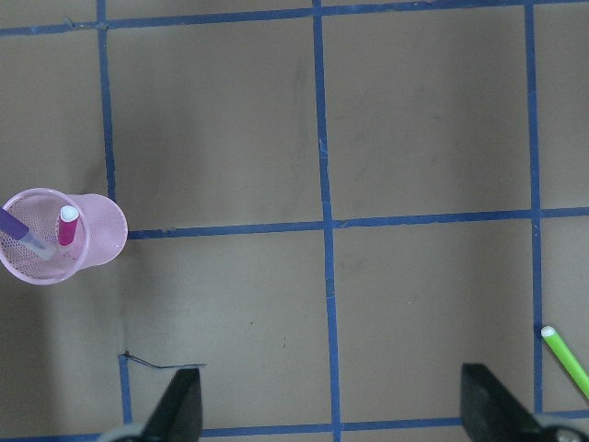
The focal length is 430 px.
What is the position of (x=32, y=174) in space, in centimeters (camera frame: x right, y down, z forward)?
(-30.4, -5.4, 49.3)

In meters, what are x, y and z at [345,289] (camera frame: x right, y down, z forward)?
(0.057, 0.080, 0.497)

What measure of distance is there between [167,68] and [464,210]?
375mm

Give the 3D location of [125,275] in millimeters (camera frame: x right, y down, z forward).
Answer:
(-199, 64, 498)

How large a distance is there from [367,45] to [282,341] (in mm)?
352

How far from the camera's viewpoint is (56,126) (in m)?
0.489

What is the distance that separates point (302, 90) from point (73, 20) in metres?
0.271

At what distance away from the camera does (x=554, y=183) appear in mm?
488

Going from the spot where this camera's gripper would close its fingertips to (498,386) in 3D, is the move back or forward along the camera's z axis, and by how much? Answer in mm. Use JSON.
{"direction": "back", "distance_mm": 33}

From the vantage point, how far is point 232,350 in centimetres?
50.2

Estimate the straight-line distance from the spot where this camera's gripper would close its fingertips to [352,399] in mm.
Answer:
379

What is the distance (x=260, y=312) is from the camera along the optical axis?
1.639 ft

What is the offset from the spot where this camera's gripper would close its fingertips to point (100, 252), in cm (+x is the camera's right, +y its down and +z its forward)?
(-20.8, -2.6, 26.9)

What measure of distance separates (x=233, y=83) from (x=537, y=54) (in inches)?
13.53

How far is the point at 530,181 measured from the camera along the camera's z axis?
1.600ft

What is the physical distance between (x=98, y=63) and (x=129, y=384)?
37.4cm

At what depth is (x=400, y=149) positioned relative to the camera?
1.599 ft

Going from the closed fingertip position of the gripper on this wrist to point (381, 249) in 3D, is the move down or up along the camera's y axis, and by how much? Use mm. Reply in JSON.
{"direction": "up", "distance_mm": 25}

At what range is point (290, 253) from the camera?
1.625 ft

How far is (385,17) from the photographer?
479 millimetres

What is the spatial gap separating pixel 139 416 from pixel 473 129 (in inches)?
20.21

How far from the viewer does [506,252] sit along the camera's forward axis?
0.493m
